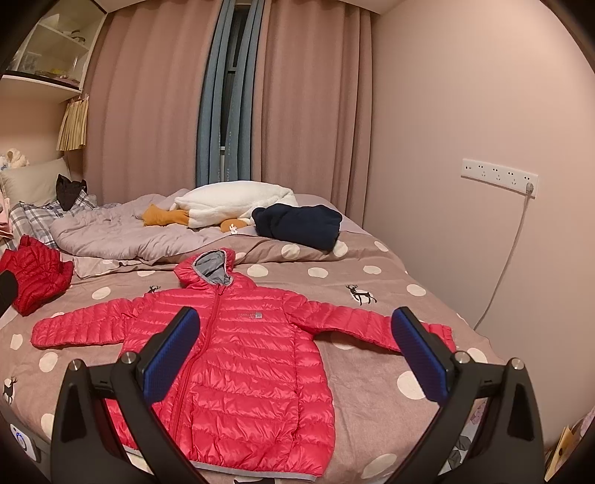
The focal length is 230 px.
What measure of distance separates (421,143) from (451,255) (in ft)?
2.08

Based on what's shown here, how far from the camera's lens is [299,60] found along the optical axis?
1.22 metres

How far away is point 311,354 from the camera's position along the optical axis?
1.269 ft

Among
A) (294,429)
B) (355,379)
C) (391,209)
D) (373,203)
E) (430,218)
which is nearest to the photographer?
(294,429)

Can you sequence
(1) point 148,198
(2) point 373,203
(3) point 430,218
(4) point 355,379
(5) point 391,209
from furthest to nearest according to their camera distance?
(2) point 373,203 > (5) point 391,209 > (1) point 148,198 > (3) point 430,218 > (4) point 355,379

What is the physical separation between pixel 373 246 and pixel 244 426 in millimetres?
783

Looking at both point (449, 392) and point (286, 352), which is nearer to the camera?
point (449, 392)

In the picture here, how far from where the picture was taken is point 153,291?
0.55 m

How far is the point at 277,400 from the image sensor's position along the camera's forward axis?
0.928 ft

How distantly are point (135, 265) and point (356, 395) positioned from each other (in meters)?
0.77

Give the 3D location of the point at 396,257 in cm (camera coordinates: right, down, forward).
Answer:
(40.0, 5.9, 85.9)

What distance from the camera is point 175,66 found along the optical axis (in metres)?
1.05

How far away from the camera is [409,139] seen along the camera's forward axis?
3.745ft

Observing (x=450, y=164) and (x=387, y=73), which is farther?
(x=387, y=73)

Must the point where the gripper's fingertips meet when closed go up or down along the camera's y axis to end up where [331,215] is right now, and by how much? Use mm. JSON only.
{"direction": "up", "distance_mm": 143}

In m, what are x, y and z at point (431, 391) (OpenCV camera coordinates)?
(0.053, 0.059, 0.065)

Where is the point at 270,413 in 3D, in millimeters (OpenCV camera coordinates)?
(-38, 245, 259)

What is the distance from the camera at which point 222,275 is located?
61.3cm

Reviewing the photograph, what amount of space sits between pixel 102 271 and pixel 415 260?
149.6cm

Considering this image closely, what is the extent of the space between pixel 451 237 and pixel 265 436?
3.588 feet

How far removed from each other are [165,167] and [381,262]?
4.723 feet

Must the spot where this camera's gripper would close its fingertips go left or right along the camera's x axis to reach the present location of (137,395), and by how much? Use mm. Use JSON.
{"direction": "left", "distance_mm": 53}

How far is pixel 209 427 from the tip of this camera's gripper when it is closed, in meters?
0.25

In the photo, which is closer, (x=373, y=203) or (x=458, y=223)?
(x=458, y=223)

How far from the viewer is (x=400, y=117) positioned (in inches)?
46.83

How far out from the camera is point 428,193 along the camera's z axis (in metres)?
1.06

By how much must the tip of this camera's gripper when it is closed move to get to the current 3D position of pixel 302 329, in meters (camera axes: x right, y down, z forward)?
(0.009, 0.143, 0.321)
